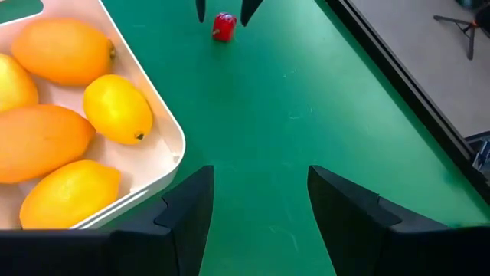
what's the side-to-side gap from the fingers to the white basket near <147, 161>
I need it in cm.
left: 10.5 centimeters
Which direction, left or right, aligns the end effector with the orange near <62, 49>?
left
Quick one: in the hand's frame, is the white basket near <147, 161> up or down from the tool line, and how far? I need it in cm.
down: 4.9 centimeters
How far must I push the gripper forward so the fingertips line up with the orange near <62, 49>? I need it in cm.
roughly 12.5 centimeters
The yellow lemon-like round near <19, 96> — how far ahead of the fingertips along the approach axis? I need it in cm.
roughly 10.5 centimeters
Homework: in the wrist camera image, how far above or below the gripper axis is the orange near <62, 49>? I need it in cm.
up: 5.3 centimeters
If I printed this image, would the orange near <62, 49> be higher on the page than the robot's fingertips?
yes
